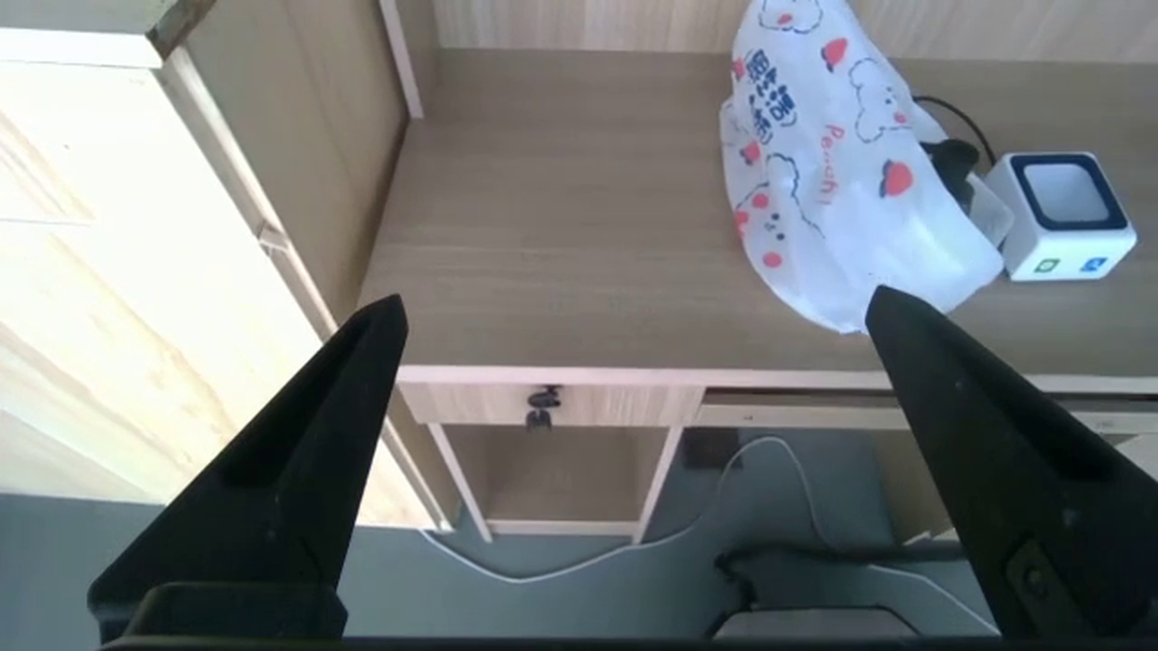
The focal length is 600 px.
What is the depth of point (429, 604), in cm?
104.9
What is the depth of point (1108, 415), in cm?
59.2
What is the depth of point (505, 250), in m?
0.563
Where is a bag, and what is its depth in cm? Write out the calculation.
Location: (854, 225)
Edge pixels: (735, 218), (910, 123)
Size in the image = √((910 - 735)² + (218 - 123)²) = 199 px
True size ≈ 15.7 cm
Depth = focal length · true size / size in the image = 600 · 15.7 / 199 = 47.3 cm
